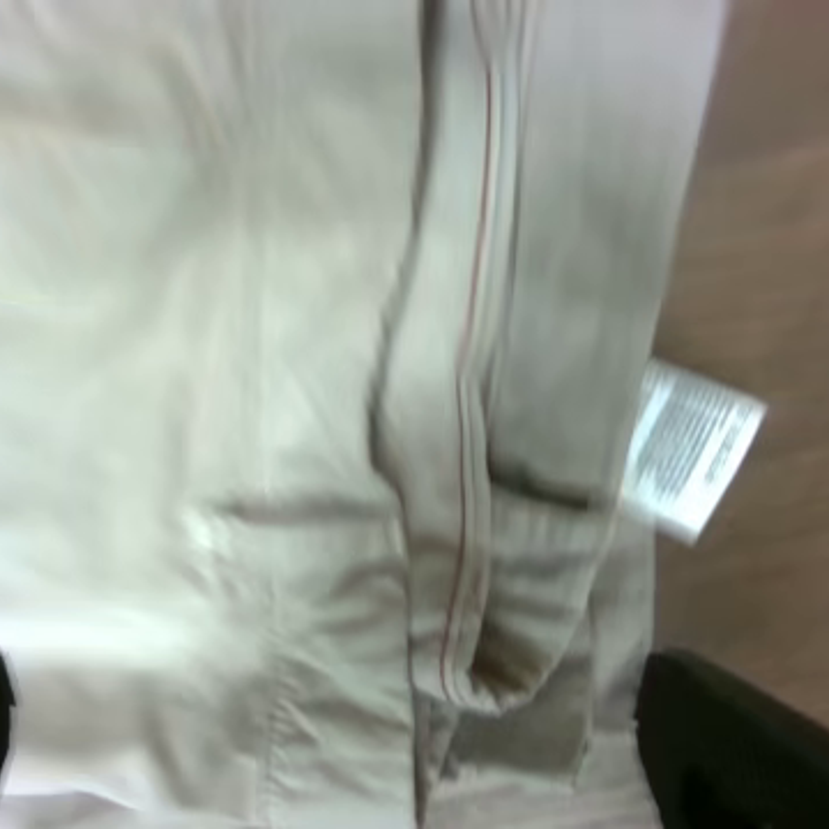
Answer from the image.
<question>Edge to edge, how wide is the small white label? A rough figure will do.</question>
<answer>3 centimeters</answer>
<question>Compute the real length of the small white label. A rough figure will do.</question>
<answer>4 centimeters</answer>
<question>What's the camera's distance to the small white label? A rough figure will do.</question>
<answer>20 centimeters</answer>
